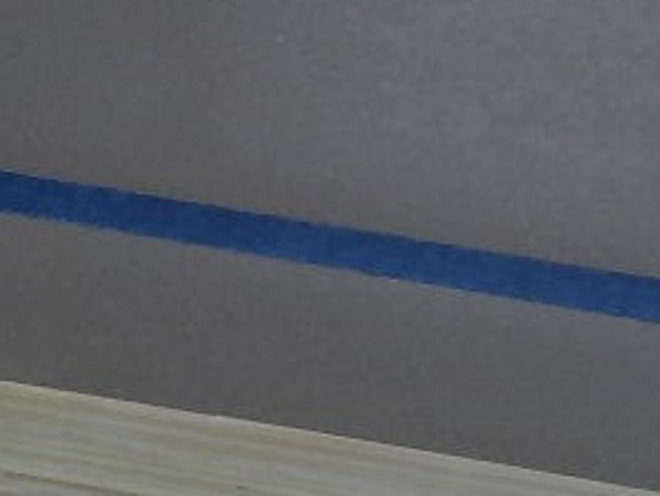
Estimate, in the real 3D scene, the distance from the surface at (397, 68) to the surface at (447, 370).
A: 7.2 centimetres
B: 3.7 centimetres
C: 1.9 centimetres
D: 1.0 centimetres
A
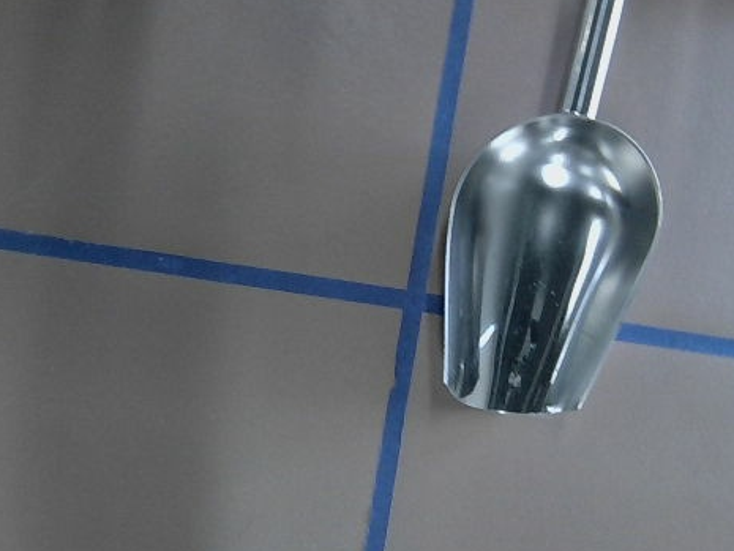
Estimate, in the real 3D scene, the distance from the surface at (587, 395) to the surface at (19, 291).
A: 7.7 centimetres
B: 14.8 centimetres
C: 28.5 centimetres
C
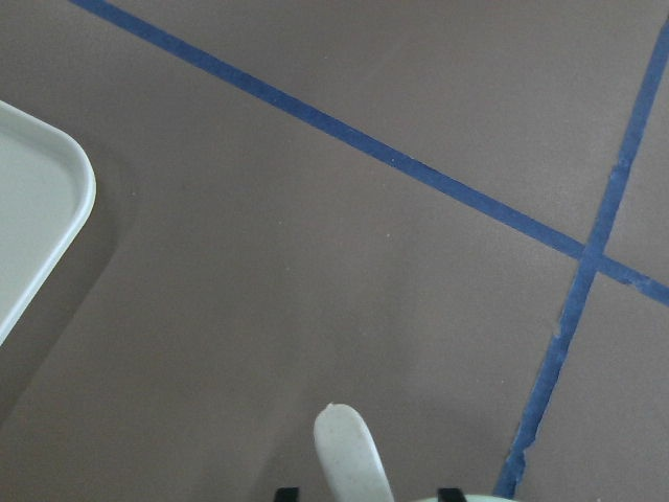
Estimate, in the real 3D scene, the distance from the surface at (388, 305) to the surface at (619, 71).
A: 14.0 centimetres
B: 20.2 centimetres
B
